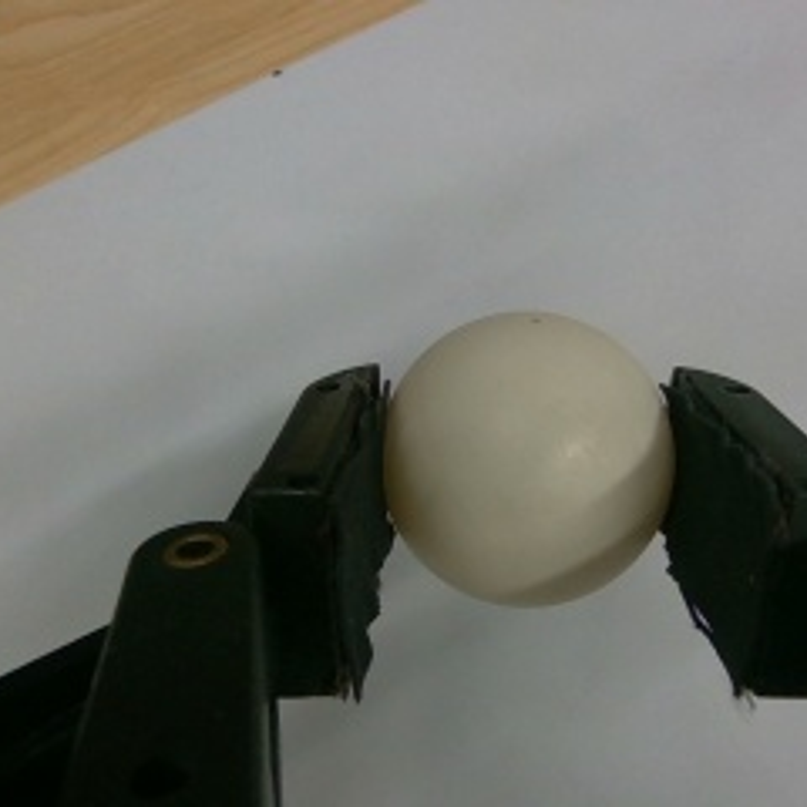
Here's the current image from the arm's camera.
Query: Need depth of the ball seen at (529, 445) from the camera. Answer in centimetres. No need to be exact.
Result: 8 cm
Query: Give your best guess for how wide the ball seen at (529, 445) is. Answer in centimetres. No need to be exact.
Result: 4 cm
